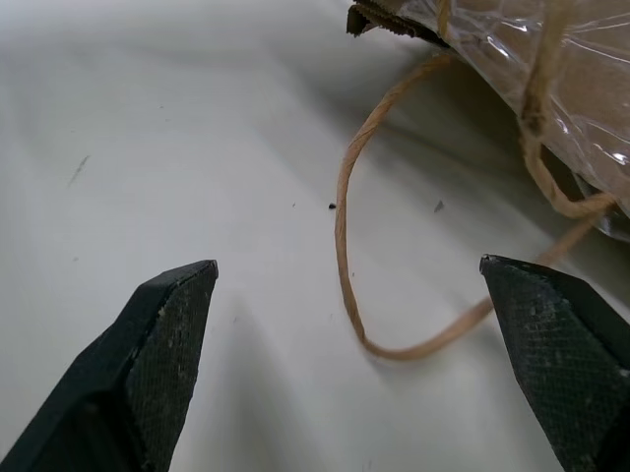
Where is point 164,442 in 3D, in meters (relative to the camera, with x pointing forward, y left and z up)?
(0.069, 0.026, -0.037)

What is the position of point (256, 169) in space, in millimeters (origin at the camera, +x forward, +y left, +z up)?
(167, 23, 29)

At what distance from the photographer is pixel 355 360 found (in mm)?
121

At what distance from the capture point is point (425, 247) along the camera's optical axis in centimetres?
14.4

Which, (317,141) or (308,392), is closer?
(308,392)

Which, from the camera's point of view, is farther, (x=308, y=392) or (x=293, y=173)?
(x=293, y=173)

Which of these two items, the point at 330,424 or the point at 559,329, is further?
the point at 330,424

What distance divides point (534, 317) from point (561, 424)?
0.020 meters

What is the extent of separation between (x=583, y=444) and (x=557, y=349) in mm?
15

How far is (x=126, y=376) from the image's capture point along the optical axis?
5.9 cm

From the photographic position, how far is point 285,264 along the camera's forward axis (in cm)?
13.9

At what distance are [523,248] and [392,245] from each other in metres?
0.049

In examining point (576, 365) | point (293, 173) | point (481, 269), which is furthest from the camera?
point (293, 173)

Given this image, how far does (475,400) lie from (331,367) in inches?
1.70

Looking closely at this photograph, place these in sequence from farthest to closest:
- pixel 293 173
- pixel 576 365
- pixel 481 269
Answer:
1. pixel 293 173
2. pixel 481 269
3. pixel 576 365

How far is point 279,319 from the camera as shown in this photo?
0.419 feet

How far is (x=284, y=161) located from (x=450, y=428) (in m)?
0.118

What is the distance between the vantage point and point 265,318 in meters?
0.128

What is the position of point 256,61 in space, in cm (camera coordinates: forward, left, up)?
(21.2, 2.9, 9.6)

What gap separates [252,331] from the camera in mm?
125

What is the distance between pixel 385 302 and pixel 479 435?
4.6 cm

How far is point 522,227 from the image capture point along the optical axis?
149mm

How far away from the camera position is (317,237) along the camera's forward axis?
0.146 metres
